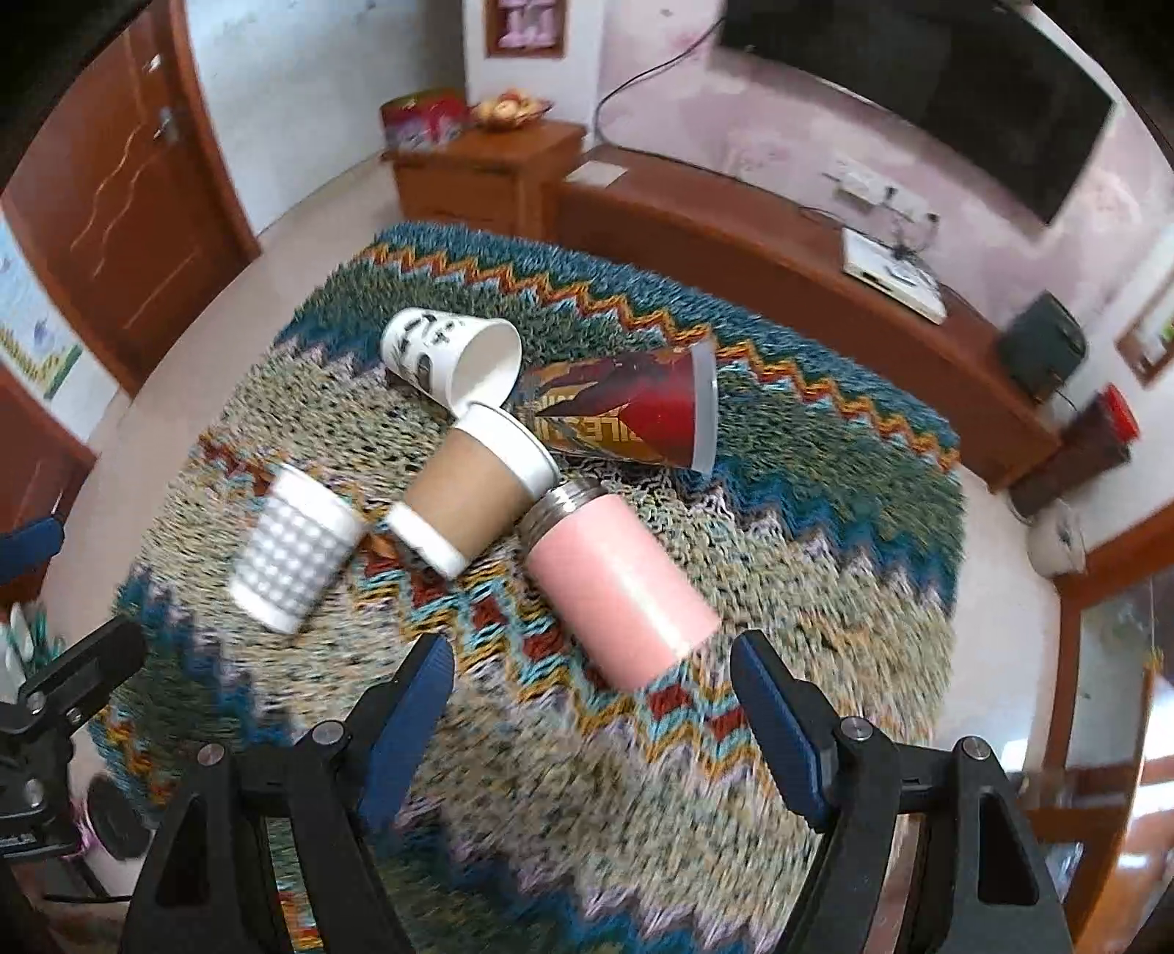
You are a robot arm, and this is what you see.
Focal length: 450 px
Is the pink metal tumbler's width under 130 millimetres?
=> Yes
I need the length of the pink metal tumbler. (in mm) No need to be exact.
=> The real-world length of the pink metal tumbler comes to approximately 99 millimetres.
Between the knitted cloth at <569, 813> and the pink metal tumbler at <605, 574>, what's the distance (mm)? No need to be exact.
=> Between the knitted cloth at <569, 813> and the pink metal tumbler at <605, 574>, the distance is 137 millimetres.
